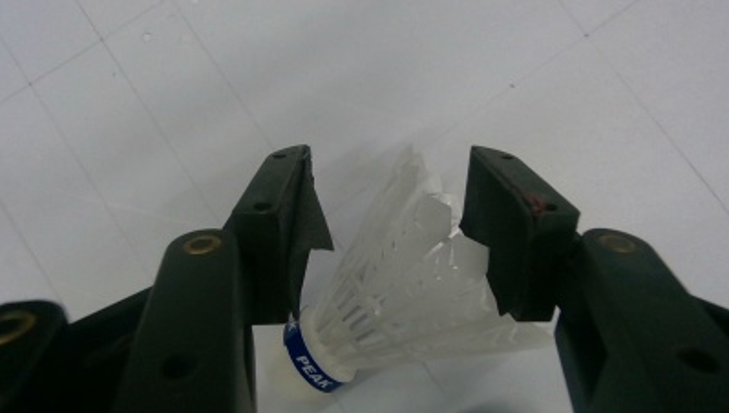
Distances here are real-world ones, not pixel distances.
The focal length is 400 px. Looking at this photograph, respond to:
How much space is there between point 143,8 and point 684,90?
0.671 ft

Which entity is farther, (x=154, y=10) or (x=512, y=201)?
(x=154, y=10)

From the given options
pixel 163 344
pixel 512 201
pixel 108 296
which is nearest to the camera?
pixel 163 344

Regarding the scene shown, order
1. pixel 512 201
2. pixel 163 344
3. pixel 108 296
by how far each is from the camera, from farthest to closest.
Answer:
pixel 108 296 → pixel 512 201 → pixel 163 344

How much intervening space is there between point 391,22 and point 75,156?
12.6cm

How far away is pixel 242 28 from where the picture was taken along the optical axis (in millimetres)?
148

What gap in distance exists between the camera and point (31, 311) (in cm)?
6.1

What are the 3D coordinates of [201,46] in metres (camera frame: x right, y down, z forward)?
(-0.061, -0.060, 0.148)

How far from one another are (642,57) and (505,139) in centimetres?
6.1

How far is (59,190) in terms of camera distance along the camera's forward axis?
0.143m

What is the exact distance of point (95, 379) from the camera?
63mm

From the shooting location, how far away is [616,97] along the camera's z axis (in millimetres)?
144

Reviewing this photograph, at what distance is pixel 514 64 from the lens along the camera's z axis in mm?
146

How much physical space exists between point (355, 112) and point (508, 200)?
77 millimetres

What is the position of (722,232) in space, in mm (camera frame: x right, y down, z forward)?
(128, 9, 139)

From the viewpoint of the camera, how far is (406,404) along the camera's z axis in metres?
0.134

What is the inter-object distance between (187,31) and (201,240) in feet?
0.347

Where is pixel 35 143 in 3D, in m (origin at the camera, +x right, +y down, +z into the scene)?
(-0.120, -0.023, 0.145)

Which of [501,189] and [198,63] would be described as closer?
[501,189]

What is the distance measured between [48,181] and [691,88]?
0.238 meters

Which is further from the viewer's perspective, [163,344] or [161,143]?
[161,143]

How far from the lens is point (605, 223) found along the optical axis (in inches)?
5.50

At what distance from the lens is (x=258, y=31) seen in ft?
0.486
